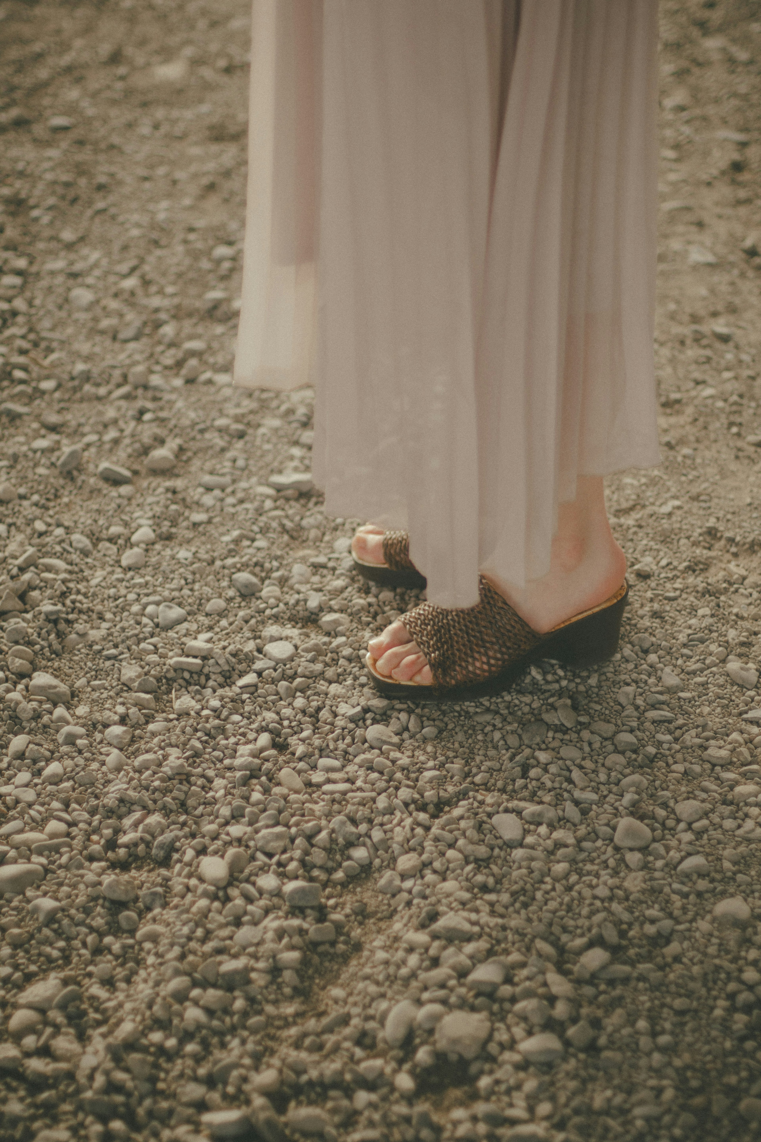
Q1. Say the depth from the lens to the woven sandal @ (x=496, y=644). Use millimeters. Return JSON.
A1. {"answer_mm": 901}

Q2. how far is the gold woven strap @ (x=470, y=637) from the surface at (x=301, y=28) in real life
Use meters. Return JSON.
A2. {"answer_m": 0.504}

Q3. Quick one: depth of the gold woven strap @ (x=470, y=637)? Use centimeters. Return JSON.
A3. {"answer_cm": 89.9}

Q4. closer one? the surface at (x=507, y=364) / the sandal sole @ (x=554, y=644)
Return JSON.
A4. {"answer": "surface at (x=507, y=364)"}

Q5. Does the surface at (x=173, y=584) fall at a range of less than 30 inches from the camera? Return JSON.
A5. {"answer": false}

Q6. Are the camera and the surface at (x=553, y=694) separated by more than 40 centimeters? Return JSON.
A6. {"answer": true}

